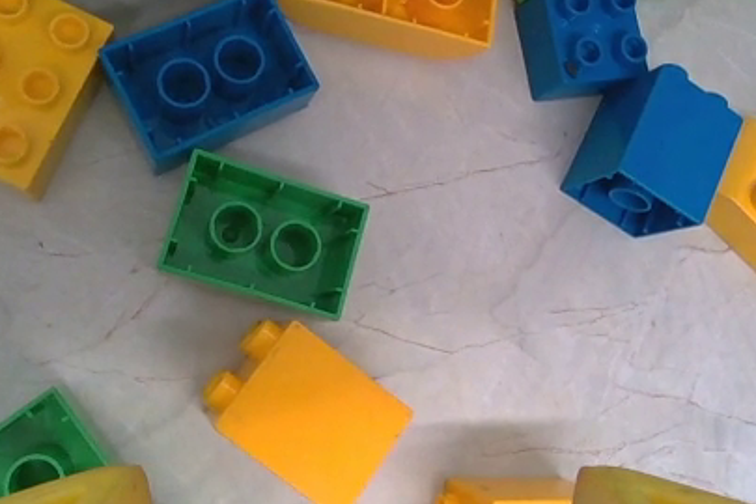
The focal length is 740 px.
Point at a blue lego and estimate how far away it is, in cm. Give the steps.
Location: (215, 73)
Edges: (183, 17), (239, 135)
Size in pixels = sqrt((239 - 183)**2 + (135 - 17)**2) = 131 px
True size ~ 3.3 cm
Distance from the camera = focal length * true size / size in pixels = 740 * 3.3 / 131 = 18.6 cm
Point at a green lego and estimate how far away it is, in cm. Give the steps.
Location: (252, 232)
Edges: (178, 209), (354, 260)
Size in pixels = sqrt((354 - 178)**2 + (260 - 209)**2) = 183 px
True size ~ 5.0 cm
Distance from the camera = focal length * true size / size in pixels = 740 * 5.0 / 183 = 20.2 cm
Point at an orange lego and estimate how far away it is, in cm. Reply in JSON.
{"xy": [0, 107], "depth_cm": 17.7}
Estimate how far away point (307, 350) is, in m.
0.18
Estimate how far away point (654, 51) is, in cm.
25.4
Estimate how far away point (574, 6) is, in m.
0.22
